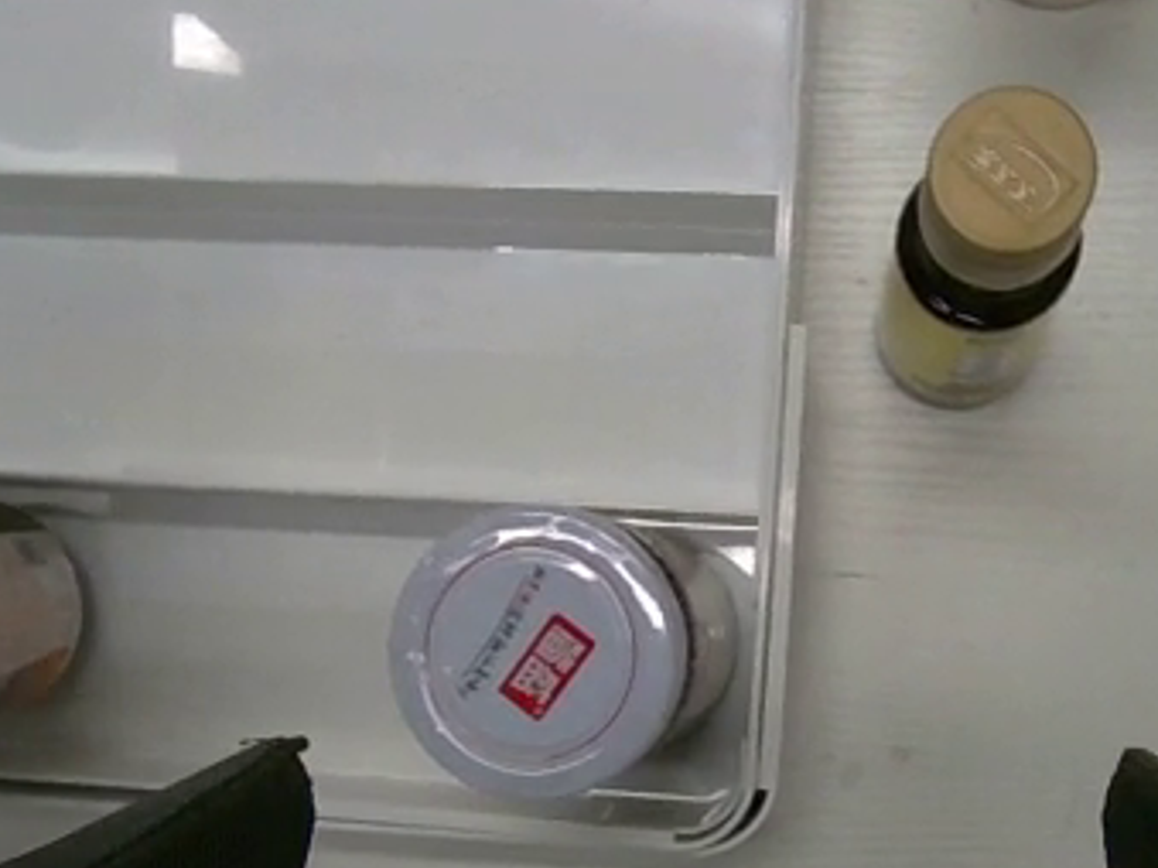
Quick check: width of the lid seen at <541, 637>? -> 6.2 cm.
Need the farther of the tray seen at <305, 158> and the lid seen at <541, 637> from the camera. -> The tray.
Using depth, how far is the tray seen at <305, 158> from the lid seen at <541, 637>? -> 18.8 cm.
